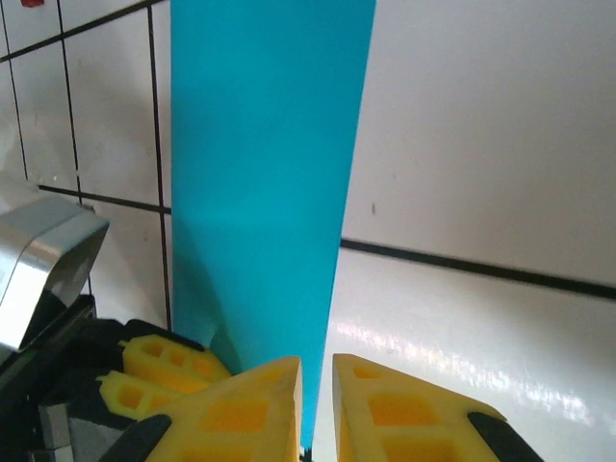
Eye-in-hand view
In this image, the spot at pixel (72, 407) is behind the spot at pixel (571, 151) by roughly 4.3 cm.
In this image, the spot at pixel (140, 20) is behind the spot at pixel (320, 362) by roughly 3.6 cm.
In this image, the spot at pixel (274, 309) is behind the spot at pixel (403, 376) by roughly 8.5 cm.
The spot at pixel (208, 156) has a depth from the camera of 17.2 cm.
